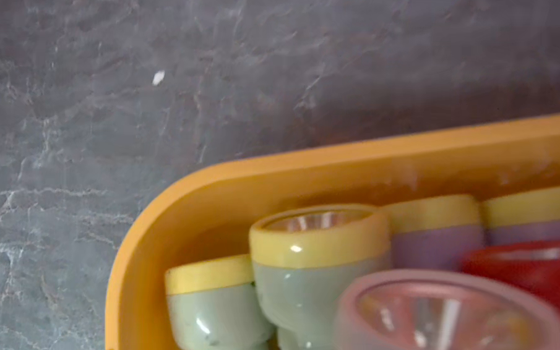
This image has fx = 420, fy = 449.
Which has the lower depth value, the spot at (x=101, y=55) or the spot at (x=277, y=171)? In this photo, of the spot at (x=101, y=55) and the spot at (x=277, y=171), the one closer to the camera is the spot at (x=277, y=171).
Is the spot at (x=202, y=142) less than 520mm out from the lens? yes
What's the camera's distance to the spot at (x=150, y=100)? The camera's distance to the spot at (x=150, y=100) comes out to 224mm.
Given 100mm, is the spot at (x=329, y=83) nearer the camera than that? no
